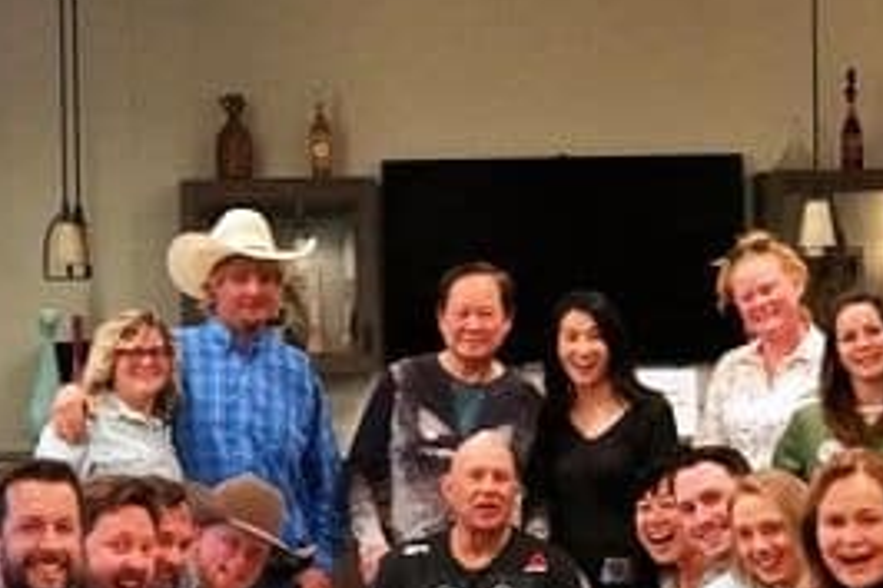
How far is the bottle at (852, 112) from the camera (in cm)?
912.5
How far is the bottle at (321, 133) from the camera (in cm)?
917.2
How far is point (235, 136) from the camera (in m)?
9.148
